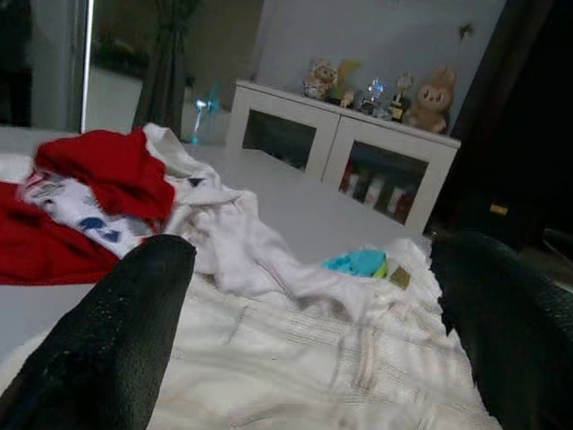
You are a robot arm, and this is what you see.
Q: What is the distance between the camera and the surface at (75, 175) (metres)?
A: 0.385 metres, roughly.
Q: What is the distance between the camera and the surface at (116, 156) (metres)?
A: 0.373 metres, roughly.
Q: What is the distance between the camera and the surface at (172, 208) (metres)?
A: 0.407 metres, roughly.
